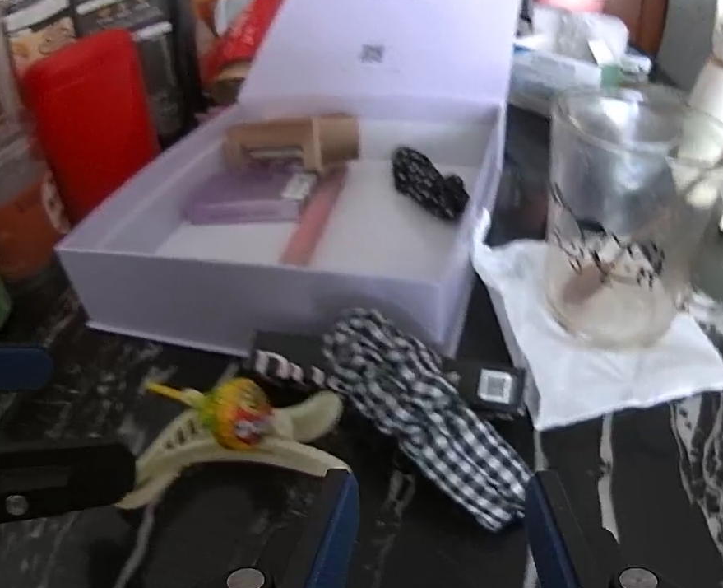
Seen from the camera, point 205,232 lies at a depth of 14 in.
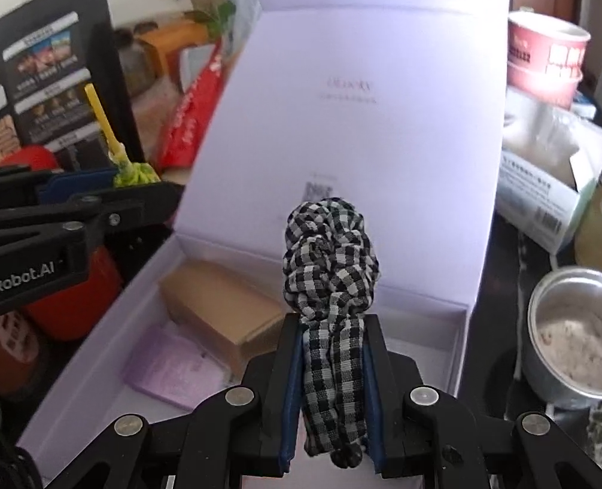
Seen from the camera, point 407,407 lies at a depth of 3 in.
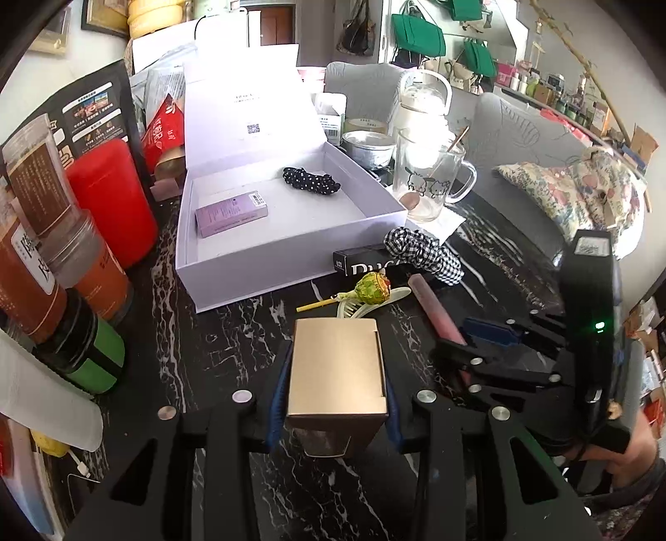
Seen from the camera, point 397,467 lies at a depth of 6 in.
